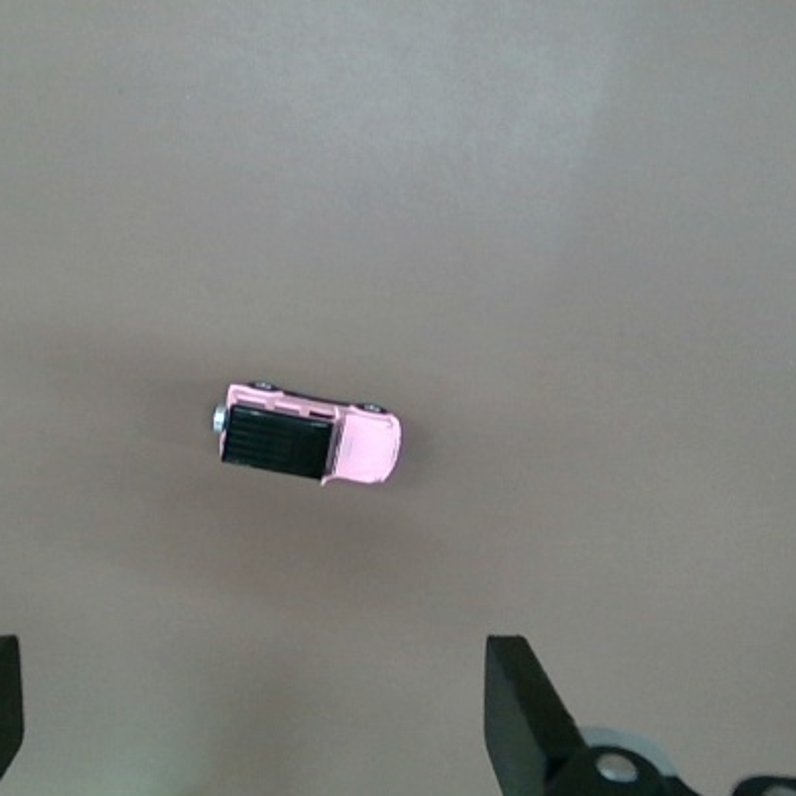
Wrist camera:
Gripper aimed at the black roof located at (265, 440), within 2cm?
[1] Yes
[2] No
[2]
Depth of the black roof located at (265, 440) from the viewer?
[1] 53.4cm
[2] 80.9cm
[1]
